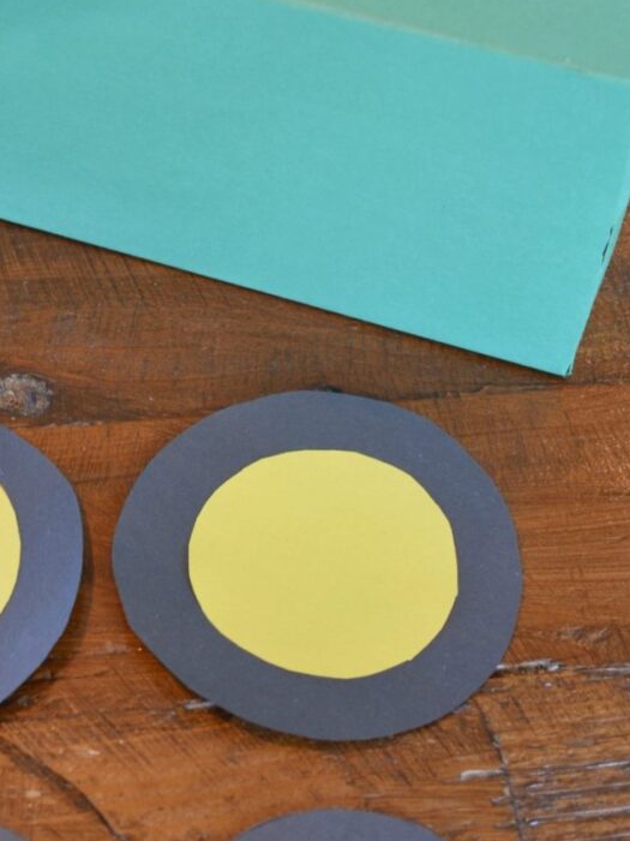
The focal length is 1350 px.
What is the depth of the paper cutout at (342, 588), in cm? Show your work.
Opposite edges: (111, 565), (522, 565)
Actual span ≈ 14.0 cm
Apparent span = 522 - 111 = 411 px
Depth = focal length · actual span / apparent span = 1350 · 14.0 / 411 = 46.0 cm
